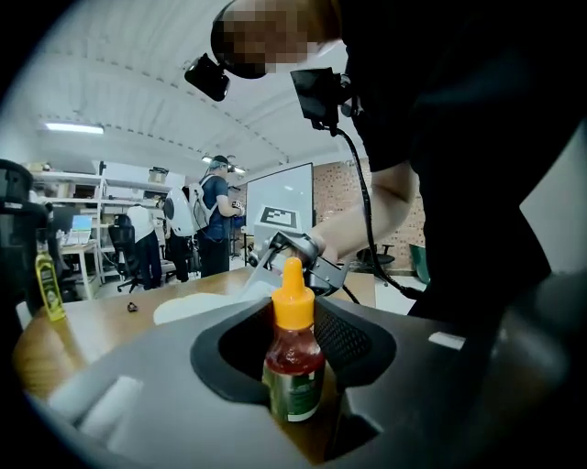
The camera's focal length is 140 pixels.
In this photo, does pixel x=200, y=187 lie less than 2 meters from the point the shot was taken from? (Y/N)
Y
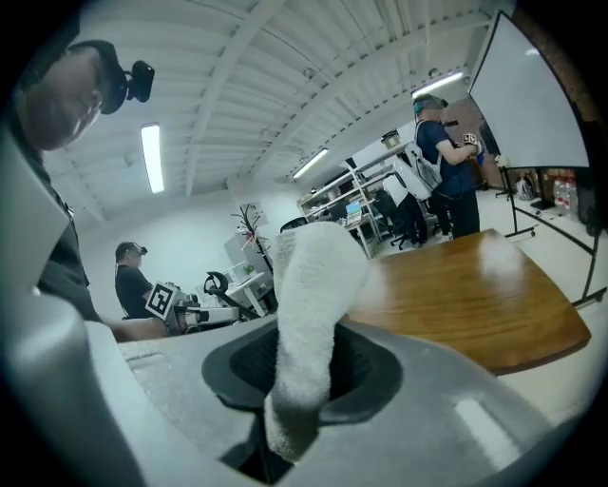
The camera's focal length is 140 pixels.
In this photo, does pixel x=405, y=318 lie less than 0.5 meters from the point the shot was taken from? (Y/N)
Y
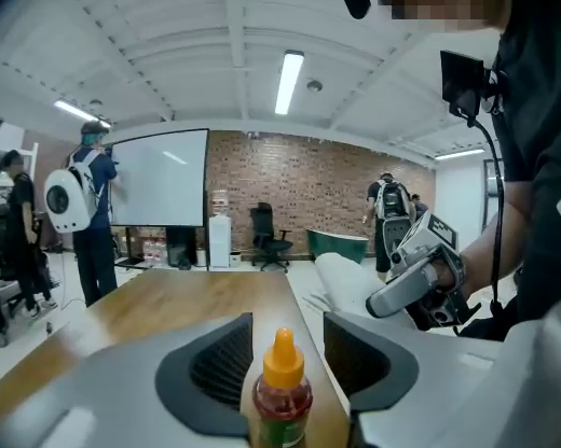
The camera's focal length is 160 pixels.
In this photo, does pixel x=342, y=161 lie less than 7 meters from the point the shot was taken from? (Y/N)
Y
